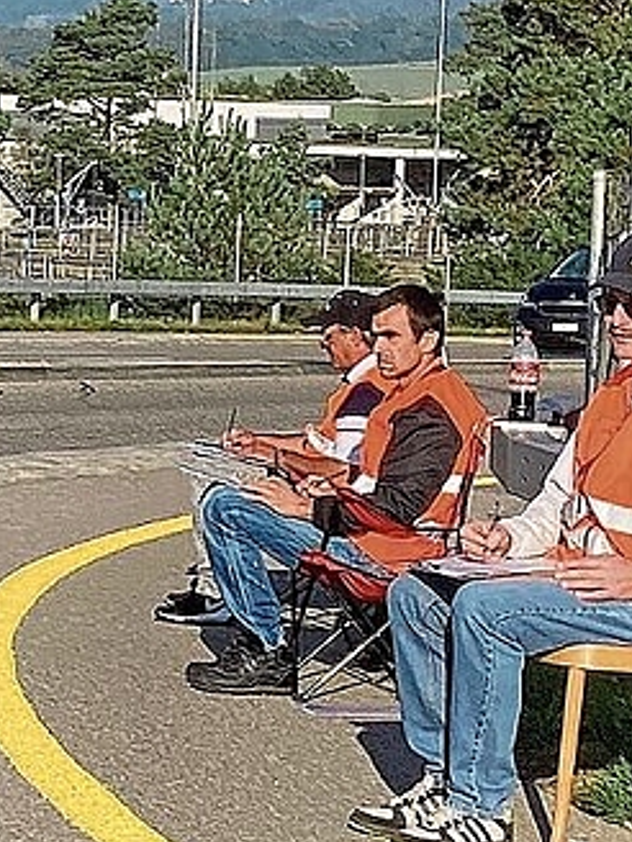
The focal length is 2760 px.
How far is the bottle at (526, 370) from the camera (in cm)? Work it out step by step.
Endpoints: (526, 330), (521, 420)
Physical size ≈ 35.8 cm
Size in pixels = sqrt((526 - 521)^2 + (420 - 330)^2) = 90 px
Distance = focal length * physical size / size in pixels = 2760 * 35.8 / 90 = 1097.9 cm
